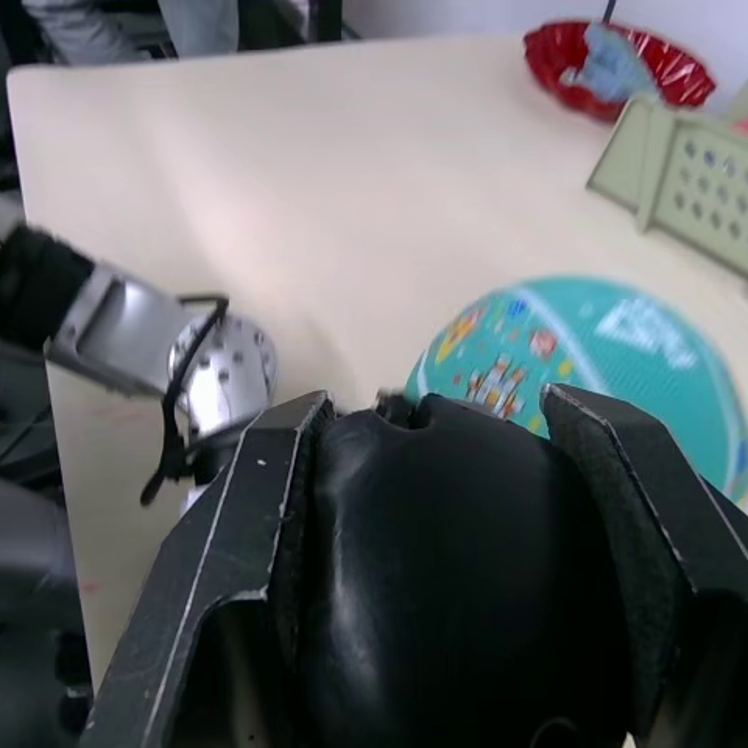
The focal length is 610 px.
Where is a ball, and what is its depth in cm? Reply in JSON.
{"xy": [591, 334], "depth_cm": 26.3}
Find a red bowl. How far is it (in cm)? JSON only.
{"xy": [557, 47], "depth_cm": 77.4}
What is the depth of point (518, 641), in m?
0.063
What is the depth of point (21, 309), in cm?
30.0
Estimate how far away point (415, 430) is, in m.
0.079
